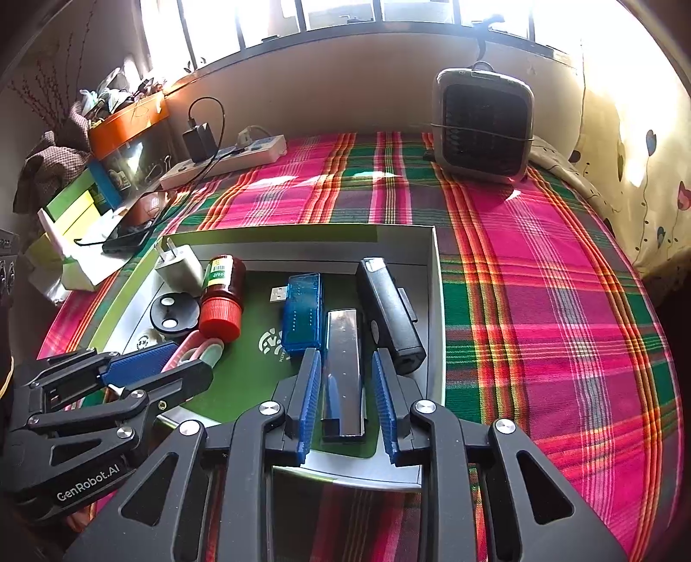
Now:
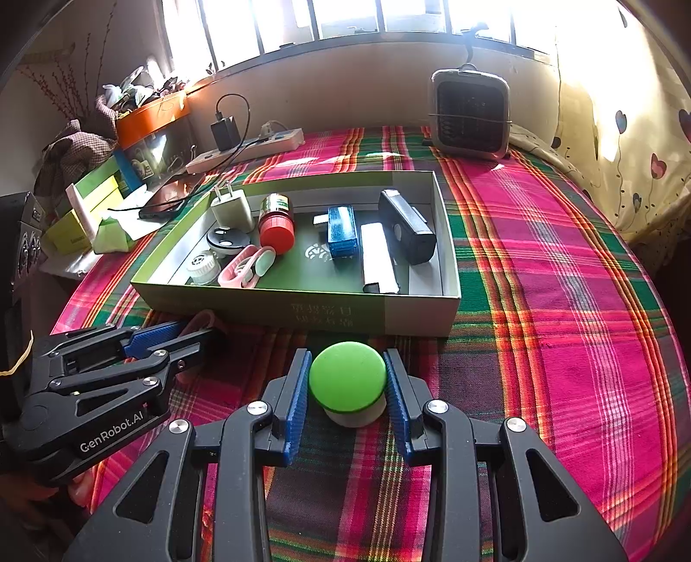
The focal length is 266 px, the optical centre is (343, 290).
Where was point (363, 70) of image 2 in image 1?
[356, 66]
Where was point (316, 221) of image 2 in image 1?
[274, 296]
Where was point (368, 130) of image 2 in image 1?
[360, 136]
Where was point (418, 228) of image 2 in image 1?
[401, 341]
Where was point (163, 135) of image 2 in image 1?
[139, 143]
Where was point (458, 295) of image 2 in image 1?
hidden
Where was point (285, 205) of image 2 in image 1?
[233, 277]
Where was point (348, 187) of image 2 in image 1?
[320, 242]
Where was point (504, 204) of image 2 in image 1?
[522, 261]
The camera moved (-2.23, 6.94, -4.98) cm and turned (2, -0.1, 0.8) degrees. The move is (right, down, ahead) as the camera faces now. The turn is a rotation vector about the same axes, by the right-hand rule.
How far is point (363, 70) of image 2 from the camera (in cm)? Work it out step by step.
Match in image 1: (356, 66)
Lens distortion: too large to triangulate
Estimated depth ≈ 41.0 cm
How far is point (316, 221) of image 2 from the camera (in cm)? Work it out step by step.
Match in image 1: (274, 296)
Lens distortion: small
Without the rotation = (274, 296) rotated by (-2, 0.1, -0.8) degrees = (275, 306)
Parallax in y = 306 − 221 = 85 px
Pixels from centre = 306 − 290 = 16 px
Depth = (focal length × move down − pixels from centre × move ahead) ÷ parallax = (266 × 6.94 − 16 × (-4.98)) ÷ 85 = (1846.04 − (-79.68)) ÷ 85 = 1925.72 ÷ 85 = 22.7 cm
